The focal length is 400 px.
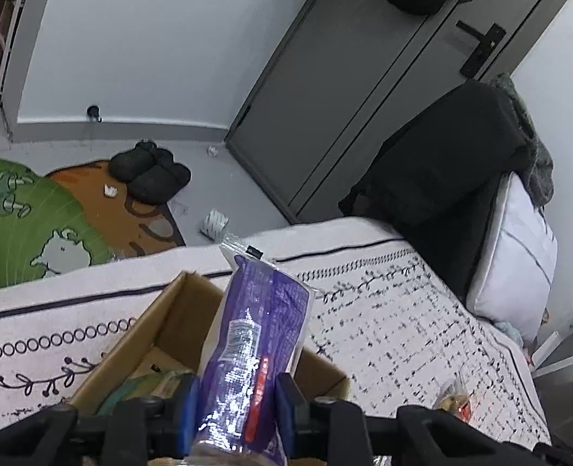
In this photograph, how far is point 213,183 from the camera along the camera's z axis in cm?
142.5

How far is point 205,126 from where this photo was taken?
5.084 ft

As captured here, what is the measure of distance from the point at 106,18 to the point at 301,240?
925mm

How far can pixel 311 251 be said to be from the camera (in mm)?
541

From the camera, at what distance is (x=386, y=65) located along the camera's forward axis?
1.225 metres

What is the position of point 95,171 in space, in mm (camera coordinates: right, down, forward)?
(-573, -202, 1117)

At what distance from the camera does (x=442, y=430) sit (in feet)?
0.275

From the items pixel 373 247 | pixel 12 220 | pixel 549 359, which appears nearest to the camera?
pixel 373 247

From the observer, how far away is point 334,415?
0.091 meters

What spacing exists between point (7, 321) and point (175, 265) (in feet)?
0.593

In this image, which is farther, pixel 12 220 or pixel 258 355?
pixel 12 220

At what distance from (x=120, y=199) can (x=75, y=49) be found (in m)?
0.482

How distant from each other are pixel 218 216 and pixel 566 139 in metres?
1.061

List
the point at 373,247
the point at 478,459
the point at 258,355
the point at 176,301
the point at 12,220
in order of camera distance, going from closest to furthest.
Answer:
1. the point at 478,459
2. the point at 258,355
3. the point at 176,301
4. the point at 373,247
5. the point at 12,220

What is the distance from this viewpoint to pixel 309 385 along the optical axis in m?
0.298

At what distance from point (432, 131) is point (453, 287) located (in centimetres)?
28.7

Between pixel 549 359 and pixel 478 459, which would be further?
pixel 549 359

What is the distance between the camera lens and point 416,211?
68.7 centimetres

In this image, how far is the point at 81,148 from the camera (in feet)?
3.803

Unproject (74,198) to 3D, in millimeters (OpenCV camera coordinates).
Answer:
(-573, -109, 987)

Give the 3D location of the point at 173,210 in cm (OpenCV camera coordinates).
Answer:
(-34.3, -7.2, 119.5)

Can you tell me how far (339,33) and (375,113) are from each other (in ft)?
1.113

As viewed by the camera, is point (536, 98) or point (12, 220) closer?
point (12, 220)
